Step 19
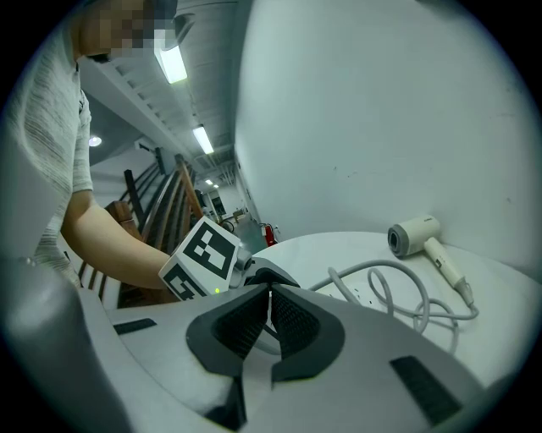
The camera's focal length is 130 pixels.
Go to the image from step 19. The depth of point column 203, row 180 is 358 centimeters.
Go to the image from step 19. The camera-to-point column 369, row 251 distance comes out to 27 centimeters.
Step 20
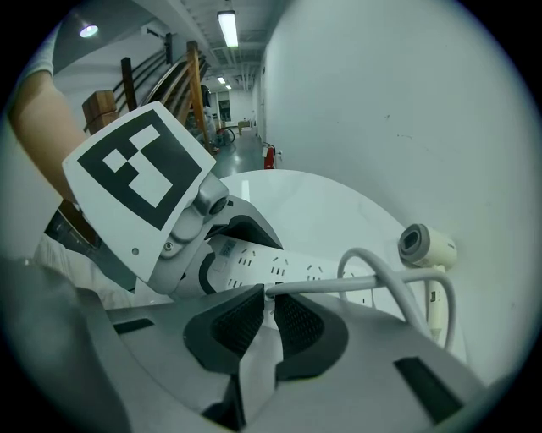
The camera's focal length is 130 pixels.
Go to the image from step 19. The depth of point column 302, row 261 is 34 centimeters.
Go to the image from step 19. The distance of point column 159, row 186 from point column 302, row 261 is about 430 centimeters.
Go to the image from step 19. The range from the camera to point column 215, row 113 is 173 centimeters.
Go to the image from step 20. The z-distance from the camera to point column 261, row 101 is 229 centimeters.
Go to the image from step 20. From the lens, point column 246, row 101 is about 307 centimeters away.
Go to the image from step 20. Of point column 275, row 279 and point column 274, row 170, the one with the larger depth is point column 274, row 170.
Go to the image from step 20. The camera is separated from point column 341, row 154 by 46 centimeters.
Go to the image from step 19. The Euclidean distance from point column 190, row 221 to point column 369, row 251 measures 253 centimeters.
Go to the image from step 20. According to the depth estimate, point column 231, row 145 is 285 centimeters from the camera.
